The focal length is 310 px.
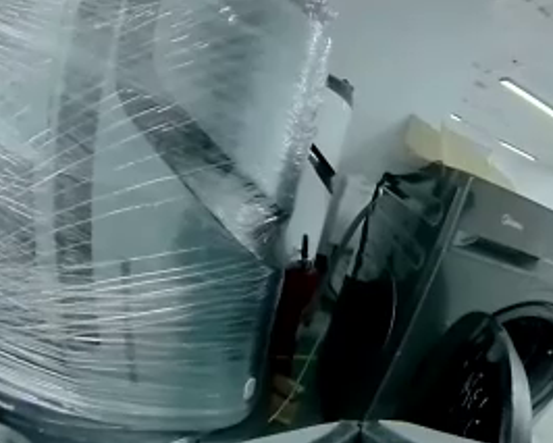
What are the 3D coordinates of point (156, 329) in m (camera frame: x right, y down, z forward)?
(-0.192, 0.163, 0.478)

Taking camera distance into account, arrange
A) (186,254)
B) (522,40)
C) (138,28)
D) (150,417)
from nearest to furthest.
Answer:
(138,28) → (186,254) → (150,417) → (522,40)

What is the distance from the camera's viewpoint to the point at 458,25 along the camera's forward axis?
1.55 m

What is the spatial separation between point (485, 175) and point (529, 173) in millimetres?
5262

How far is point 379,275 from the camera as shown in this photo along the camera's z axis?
0.75 meters

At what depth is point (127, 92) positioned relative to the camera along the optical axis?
1.284ft

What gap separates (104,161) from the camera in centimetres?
40.6

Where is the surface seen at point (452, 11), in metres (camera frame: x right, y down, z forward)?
(0.947, -1.289, 1.525)

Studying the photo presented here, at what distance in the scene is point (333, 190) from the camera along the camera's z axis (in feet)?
4.89

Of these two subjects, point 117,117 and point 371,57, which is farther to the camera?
point 371,57

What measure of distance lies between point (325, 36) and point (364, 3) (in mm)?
1432

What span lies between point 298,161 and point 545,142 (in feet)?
20.17

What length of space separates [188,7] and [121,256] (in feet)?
1.10

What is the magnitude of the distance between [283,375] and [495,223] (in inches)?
34.73

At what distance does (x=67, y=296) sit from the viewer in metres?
0.44

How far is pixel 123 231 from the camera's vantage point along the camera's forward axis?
432 millimetres

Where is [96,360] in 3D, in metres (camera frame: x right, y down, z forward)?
(-0.305, 0.215, 0.476)

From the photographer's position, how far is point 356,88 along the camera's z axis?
66.32 inches

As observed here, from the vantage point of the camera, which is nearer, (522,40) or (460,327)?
(460,327)

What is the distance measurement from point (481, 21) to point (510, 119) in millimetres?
3805

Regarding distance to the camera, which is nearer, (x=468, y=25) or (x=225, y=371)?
(x=225, y=371)

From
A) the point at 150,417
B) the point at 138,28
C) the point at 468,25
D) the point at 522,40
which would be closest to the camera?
the point at 138,28

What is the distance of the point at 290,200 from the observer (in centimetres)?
55.6
